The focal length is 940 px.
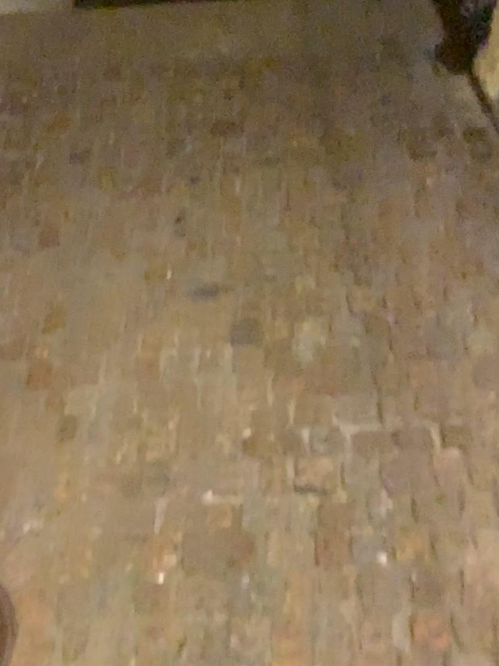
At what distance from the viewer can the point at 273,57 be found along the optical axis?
8.29ft

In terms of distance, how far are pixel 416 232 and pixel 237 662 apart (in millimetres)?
1002

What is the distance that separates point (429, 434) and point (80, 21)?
171cm

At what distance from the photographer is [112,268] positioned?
197 cm

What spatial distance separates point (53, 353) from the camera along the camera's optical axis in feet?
5.92

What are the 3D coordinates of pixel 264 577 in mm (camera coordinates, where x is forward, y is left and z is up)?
(1465, -23, -379)

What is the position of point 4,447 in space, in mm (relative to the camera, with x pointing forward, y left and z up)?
(1663, 437, -205)

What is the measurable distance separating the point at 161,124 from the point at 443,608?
1387mm

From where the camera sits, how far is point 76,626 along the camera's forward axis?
1425mm

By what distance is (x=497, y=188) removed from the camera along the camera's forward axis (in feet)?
6.84

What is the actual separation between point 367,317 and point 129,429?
509 millimetres

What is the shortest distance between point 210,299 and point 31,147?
711mm

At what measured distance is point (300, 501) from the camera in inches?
61.3

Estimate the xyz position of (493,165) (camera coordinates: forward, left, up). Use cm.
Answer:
(214, -54, 38)

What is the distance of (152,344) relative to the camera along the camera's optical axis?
5.95 ft

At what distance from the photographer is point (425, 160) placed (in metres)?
2.17

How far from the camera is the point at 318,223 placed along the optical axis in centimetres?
203
